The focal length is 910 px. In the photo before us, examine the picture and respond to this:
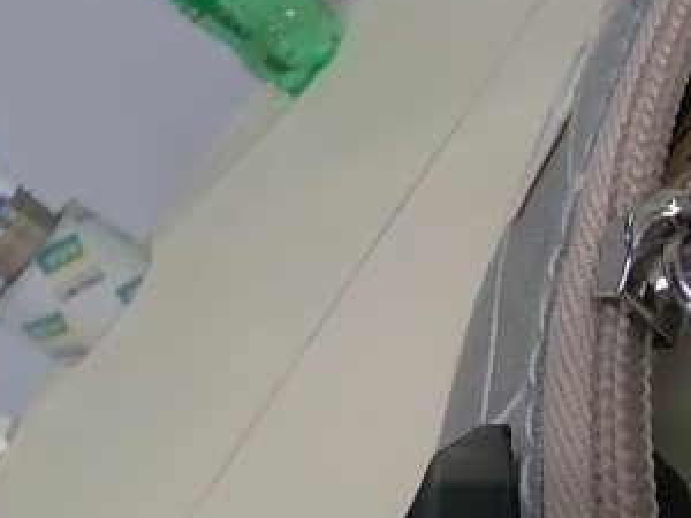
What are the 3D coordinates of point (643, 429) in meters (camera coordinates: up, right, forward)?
(-0.013, 0.023, 0.067)

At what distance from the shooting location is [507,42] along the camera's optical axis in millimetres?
351

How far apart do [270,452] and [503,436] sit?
8.70 inches

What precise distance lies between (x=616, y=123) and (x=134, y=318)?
48.9 centimetres

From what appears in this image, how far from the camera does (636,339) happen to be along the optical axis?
0.232 feet

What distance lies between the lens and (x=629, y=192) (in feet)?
0.255

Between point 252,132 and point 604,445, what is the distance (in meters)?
0.552

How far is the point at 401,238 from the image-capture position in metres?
0.315

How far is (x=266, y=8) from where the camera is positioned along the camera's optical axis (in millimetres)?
536

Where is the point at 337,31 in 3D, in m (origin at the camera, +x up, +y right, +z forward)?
(0.133, -0.004, 0.561)

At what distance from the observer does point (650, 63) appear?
8.3 centimetres

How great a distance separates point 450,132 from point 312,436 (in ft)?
0.426

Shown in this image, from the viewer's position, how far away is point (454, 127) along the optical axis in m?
0.340

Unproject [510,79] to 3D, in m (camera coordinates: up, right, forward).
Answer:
(0.063, 0.058, 0.327)

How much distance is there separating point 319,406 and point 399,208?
8.6 cm

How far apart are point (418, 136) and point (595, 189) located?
11.35 inches

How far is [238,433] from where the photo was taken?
321 mm

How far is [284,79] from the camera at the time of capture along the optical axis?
55.5cm
